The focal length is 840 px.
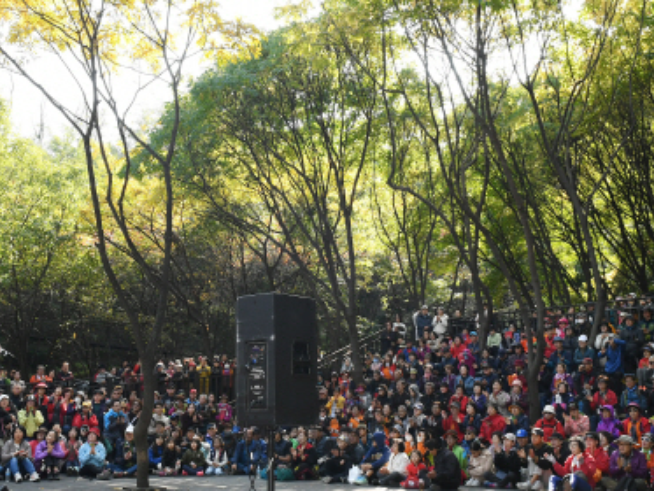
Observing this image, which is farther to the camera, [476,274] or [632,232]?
[632,232]

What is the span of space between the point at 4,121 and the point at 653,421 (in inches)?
654

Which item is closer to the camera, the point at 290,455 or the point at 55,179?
the point at 290,455

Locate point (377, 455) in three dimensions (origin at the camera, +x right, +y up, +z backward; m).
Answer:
(0.81, -3.35, -13.52)

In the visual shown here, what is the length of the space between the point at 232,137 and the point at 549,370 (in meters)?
7.58

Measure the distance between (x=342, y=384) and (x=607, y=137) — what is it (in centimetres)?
749

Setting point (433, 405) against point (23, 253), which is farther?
point (23, 253)

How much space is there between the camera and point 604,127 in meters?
16.9

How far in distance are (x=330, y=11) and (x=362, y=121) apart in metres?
2.94

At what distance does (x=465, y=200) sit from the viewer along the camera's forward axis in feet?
44.7

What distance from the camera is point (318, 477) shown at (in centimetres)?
1418

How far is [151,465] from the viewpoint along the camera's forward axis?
589 inches

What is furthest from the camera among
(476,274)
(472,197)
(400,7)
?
(472,197)

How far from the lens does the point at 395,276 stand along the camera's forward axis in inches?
960

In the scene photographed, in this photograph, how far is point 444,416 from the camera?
44.1 feet

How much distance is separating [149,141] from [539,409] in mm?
9246

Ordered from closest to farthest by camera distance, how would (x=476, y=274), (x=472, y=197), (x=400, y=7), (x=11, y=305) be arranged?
(x=400, y=7) → (x=476, y=274) → (x=472, y=197) → (x=11, y=305)

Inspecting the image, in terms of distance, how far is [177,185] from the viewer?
18.2 meters

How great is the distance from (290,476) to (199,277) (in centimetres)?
1119

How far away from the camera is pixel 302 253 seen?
2184 cm

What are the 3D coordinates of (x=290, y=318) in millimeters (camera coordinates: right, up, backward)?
(-350, -687, -7946)

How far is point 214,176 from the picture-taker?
18286 millimetres

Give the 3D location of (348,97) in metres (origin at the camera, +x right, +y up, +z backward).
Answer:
(0.40, 2.83, -16.12)
